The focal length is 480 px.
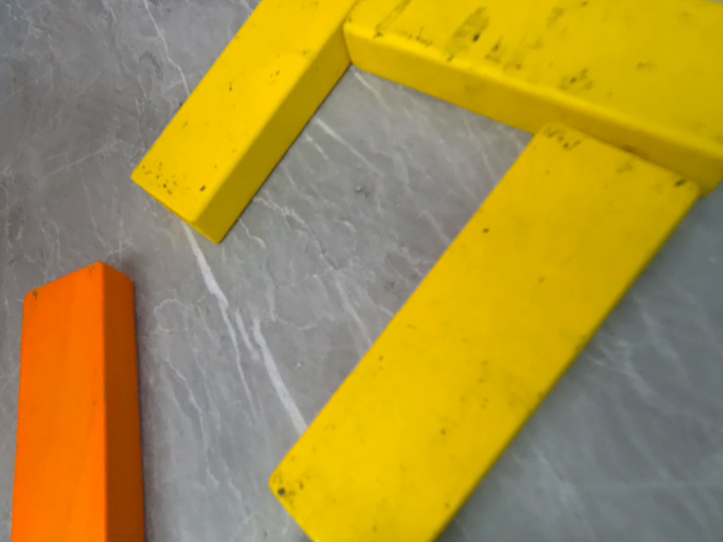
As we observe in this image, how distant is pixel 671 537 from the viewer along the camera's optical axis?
86 mm

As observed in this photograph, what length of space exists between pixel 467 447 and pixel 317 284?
0.170 feet

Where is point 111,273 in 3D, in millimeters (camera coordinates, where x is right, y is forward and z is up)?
(-70, 125, -1)

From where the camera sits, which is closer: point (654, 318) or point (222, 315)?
point (654, 318)

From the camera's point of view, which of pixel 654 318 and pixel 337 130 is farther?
pixel 337 130

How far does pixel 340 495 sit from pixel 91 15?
20.6 centimetres

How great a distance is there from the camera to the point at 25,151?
0.17m

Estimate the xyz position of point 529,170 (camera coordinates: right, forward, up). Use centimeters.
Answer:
(3.4, 10.7, 1.9)

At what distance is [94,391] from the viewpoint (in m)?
0.11

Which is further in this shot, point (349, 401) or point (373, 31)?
point (373, 31)

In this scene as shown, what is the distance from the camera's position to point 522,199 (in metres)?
0.10

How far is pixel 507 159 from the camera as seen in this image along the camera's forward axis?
0.398 ft

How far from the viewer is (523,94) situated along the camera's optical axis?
11.2 centimetres

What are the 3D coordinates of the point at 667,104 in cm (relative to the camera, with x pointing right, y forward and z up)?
(5.7, 10.1, 2.9)

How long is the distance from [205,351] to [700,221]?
113 mm

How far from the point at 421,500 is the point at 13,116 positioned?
0.21 metres

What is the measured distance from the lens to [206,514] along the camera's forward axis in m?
0.10

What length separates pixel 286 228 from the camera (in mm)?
129

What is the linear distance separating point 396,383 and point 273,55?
0.09 metres

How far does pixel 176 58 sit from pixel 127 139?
1.29 inches

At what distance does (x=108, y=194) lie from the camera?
0.498ft
